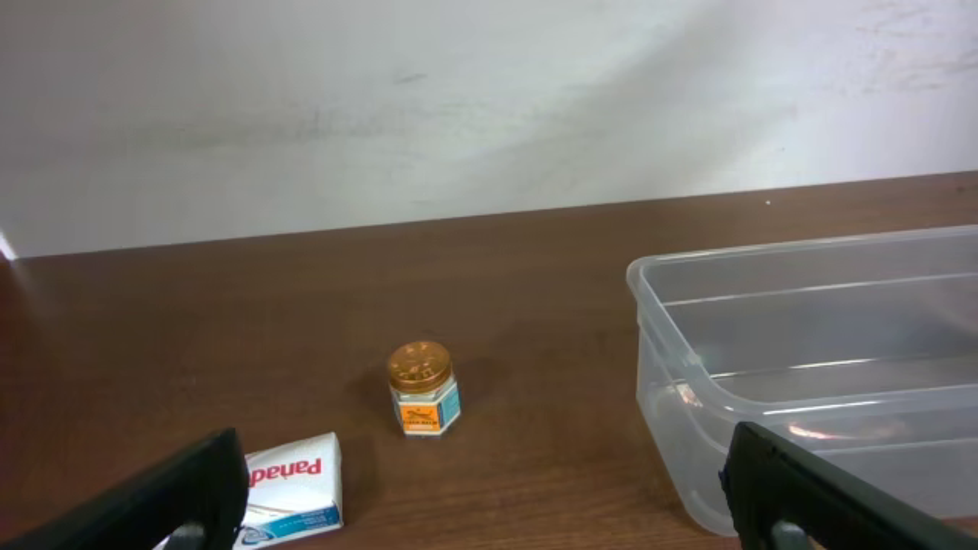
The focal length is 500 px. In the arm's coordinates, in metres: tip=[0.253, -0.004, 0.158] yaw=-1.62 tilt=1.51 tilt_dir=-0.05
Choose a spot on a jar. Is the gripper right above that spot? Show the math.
Jar: pixel (419, 364)
Going straight down, the gripper lands: below the picture
Gap right in the picture ≈ -0.049 m
Gap up in the picture ≈ 0.168 m
Picture right, in the arm's axes = (cos(yaw), sin(yaw)) = (cos(-1.62), sin(-1.62)) = (-0.049, -0.999)
Picture up, in the arm's axes = (-sin(yaw), cos(yaw)) = (0.999, -0.049)
Move = gap right · picture right + gap up · picture up = -0.049 · (-0.049, -0.999) + 0.168 · (0.999, -0.049) = (0.170, 0.041) m
Target = tip + move = (0.253, -0.004) + (0.170, 0.041) = (0.423, 0.037) m
Length of the move = √(0.170² + 0.041²) = 0.175 m
Lined up (within 0.02 m)? 0.175 ≥ 0.02, so no
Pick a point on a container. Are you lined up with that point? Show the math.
Container: pixel (810, 336)
Going straight down, the gripper lands: below the picture
Gap right in the picture ≈ 0.204 m
Gap up in the picture ≈ 0.197 m
Picture right, in the arm's axes = (cos(yaw), sin(yaw)) = (cos(-1.62), sin(-1.62)) = (-0.049, -0.999)
Picture up, in the arm's axes = (-sin(yaw), cos(yaw)) = (0.999, -0.049)
Move = gap right · picture right + gap up · picture up = 0.204 · (-0.049, -0.999) + 0.197 · (0.999, -0.049) = (0.187, -0.213) m
Target = tip + move = (0.253, -0.004) + (0.187, -0.213) = (0.440, -0.217) m
Length of the move = √(0.187² + (-0.213)²) = 0.283 m
Lined up (within 0.02 m)? 0.283 ≥ 0.02, so no
